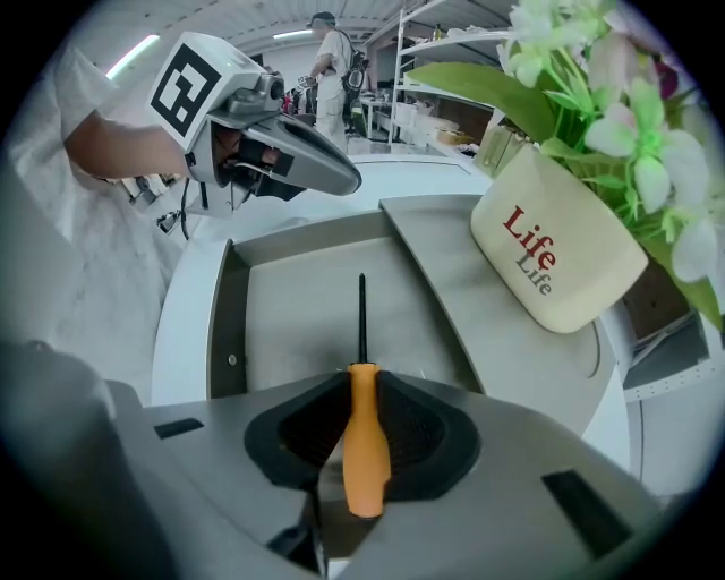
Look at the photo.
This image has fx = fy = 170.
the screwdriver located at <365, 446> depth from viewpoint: 8.9 cm
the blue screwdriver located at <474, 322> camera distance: no blue screwdriver in view
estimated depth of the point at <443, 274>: 10.1 cm
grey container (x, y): <307, 310>
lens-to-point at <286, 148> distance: 9.7 cm
